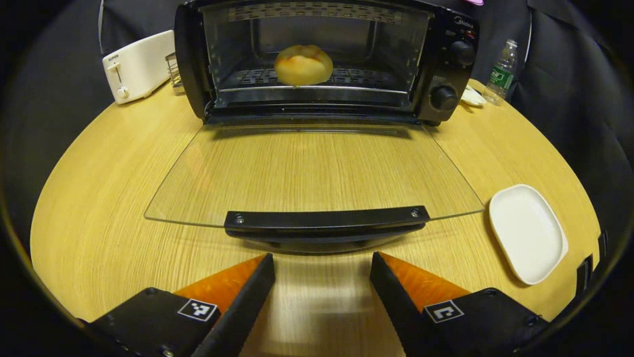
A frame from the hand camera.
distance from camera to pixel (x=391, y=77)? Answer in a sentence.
I'd say 0.263 m.
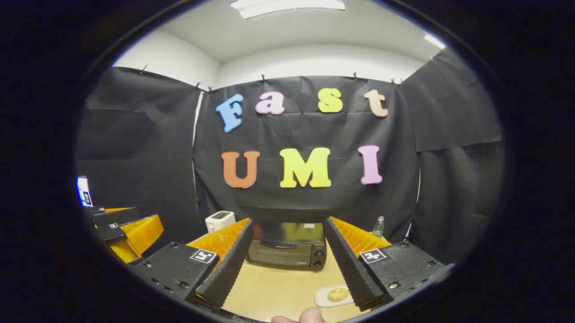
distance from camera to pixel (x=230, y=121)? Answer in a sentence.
I'd say 1.050 m.
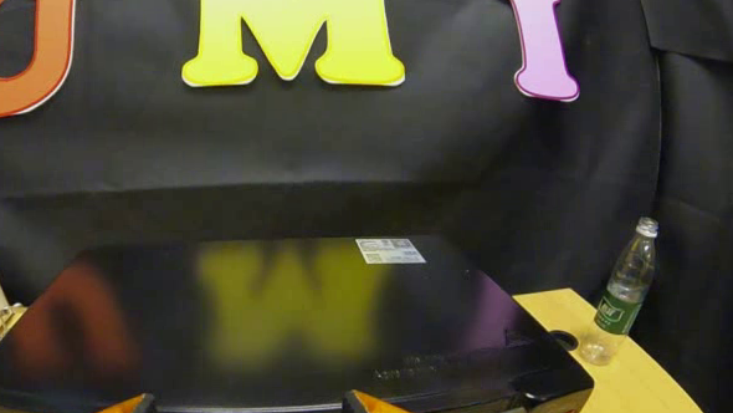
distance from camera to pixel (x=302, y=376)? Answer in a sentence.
I'd say 0.152 m.
